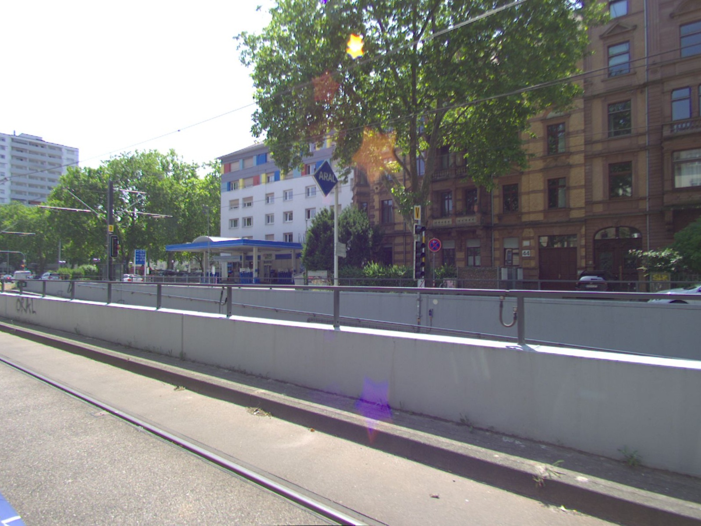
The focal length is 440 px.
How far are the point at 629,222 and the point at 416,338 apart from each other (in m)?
20.7

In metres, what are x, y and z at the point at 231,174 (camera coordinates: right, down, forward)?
(-18.09, -12.99, 65.07)

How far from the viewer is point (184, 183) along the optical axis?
77.6 m

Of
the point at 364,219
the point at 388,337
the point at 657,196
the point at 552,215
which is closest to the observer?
the point at 388,337

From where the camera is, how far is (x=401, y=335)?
44.0ft

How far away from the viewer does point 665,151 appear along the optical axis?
2494 centimetres

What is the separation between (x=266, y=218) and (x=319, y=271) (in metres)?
29.5

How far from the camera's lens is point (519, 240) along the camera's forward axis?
3088cm

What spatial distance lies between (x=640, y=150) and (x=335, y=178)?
18.1 m

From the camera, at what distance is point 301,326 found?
16.0m

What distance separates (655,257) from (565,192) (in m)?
8.79

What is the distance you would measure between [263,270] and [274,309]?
147 feet

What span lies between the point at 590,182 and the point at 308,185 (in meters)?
34.2

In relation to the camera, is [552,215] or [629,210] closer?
[629,210]

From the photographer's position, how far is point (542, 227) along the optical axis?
29868 millimetres

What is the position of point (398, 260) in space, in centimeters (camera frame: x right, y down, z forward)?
(392, -20, 3652)

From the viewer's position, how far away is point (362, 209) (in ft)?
114

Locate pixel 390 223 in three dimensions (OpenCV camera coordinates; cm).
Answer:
(329, -319, 3688)

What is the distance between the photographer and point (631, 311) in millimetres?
9915

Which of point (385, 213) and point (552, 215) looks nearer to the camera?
point (552, 215)

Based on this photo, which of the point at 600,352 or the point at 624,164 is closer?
the point at 600,352

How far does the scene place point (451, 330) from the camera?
1243 cm

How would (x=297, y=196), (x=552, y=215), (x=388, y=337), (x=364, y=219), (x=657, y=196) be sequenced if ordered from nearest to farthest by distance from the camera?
(x=388, y=337) < (x=657, y=196) < (x=552, y=215) < (x=364, y=219) < (x=297, y=196)
